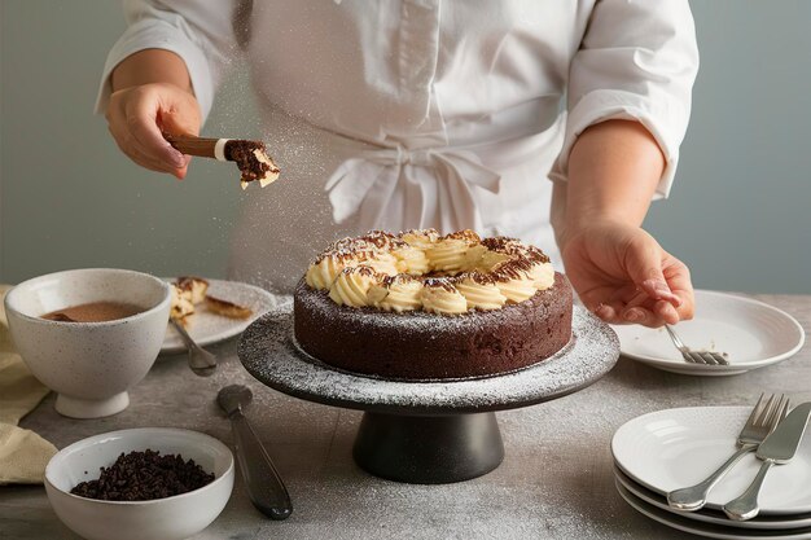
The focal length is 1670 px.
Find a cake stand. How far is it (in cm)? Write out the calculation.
Pixel: (426, 408)
Endpoints: (242, 364), (603, 374)
Size in the image = sqrt((603 - 242)^2 + (374 - 364)^2) = 361 px
Actual size: about 27.2 cm
Distance from the camera = focal length * actual size / size in the image = 1670 * 27.2 / 361 = 125.8 cm
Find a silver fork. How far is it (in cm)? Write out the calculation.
Pixel: (745, 446)
Endpoints: (679, 509), (785, 398)
Size in the image = sqrt((785 - 679)^2 + (509 - 398)^2) = 153 px
Actual size: about 11.9 cm
Distance from the camera = focal length * actual size / size in the image = 1670 * 11.9 / 153 = 129.9 cm
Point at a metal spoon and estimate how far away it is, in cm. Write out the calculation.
Pixel: (254, 457)
Endpoints: (226, 386), (279, 518)
Size in the image = sqrt((279 - 226)^2 + (518 - 386)^2) = 142 px
Actual size: about 10.6 cm
Distance from the camera = focal length * actual size / size in the image = 1670 * 10.6 / 142 = 124.7 cm
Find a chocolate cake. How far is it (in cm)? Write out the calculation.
Pixel: (432, 304)
Endpoints: (294, 304), (569, 307)
Size in the image = sqrt((569 - 294)^2 + (307 - 304)^2) = 275 px
Actual size: about 20.9 cm
Distance from the camera = focal length * actual size / size in the image = 1670 * 20.9 / 275 = 126.9 cm
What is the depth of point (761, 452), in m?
1.255
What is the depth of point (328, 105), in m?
1.667
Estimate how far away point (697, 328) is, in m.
1.567
